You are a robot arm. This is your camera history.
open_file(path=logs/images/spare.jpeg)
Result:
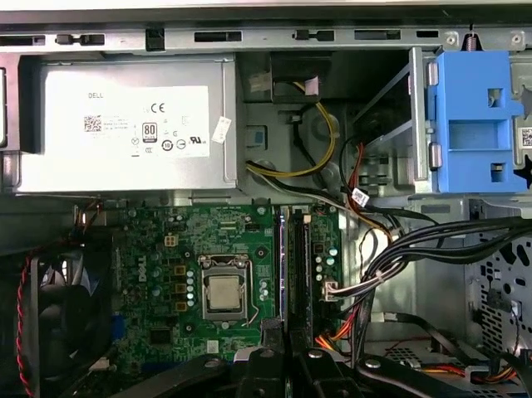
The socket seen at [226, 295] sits 32.8 cm from the camera.
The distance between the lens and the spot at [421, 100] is 18.9 cm.
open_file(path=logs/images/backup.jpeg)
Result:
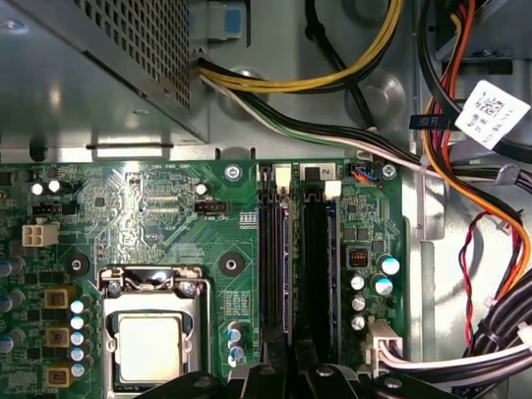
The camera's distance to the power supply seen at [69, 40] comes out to 6.6 cm.
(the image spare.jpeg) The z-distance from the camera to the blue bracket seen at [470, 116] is 18.4 cm.
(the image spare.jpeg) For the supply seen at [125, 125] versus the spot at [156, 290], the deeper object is the spot at [156, 290].
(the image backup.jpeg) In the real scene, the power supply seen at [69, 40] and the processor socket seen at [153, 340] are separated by 14.8 cm, point to point.
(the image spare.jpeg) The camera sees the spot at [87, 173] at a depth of 19.5 cm.
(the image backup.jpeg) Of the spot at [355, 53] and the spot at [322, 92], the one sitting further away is the spot at [355, 53].
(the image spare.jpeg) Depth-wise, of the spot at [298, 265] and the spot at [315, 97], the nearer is the spot at [315, 97].
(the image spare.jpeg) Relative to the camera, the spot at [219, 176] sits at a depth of 19.5 cm.
